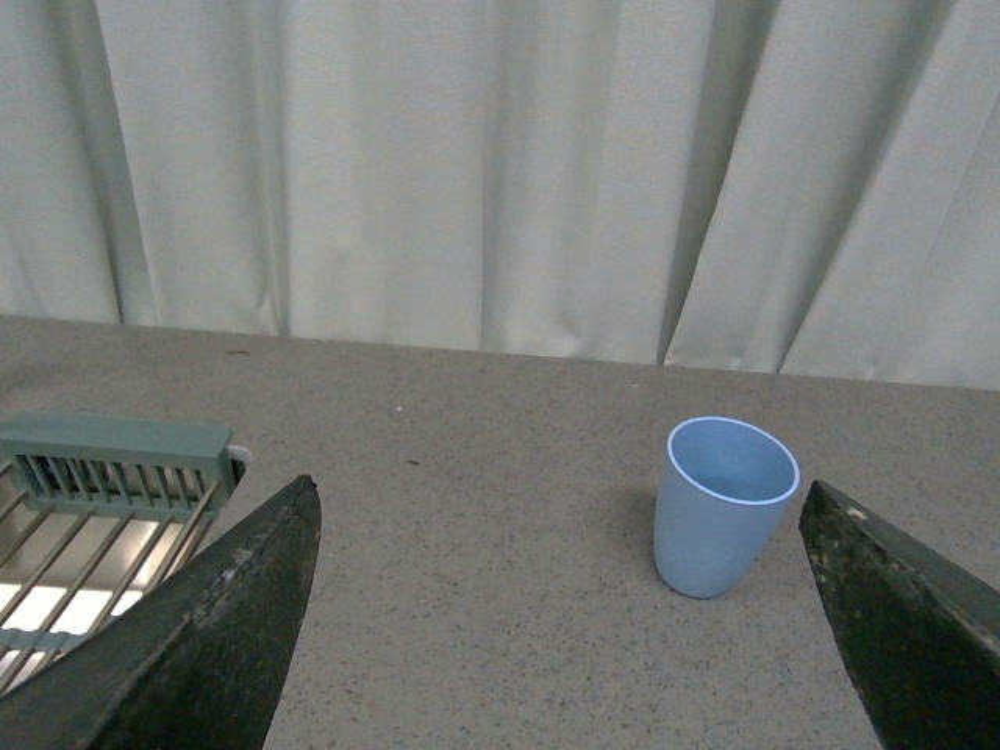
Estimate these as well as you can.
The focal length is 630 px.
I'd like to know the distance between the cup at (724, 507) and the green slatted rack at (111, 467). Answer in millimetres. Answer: My estimate is 468 millimetres.
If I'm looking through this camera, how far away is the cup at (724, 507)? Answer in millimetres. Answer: I'd say 352 millimetres.
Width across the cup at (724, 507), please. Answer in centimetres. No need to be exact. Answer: About 7 centimetres, judging by the image.
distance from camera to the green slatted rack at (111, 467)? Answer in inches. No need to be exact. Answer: Its depth is about 20 inches.
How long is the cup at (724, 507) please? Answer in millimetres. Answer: Around 120 millimetres long.
